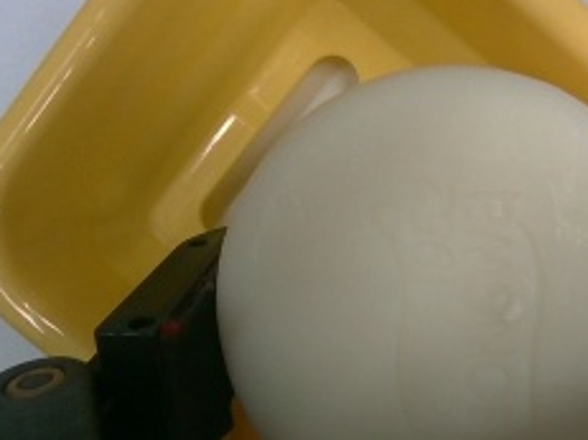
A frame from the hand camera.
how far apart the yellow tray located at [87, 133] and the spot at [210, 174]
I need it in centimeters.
2.4 cm
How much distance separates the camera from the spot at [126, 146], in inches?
4.2 in
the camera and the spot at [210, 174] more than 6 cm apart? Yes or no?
Yes
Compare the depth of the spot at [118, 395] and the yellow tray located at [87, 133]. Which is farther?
The yellow tray located at [87, 133]
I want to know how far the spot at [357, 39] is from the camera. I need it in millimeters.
107 mm
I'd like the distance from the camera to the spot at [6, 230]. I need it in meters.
0.097 m
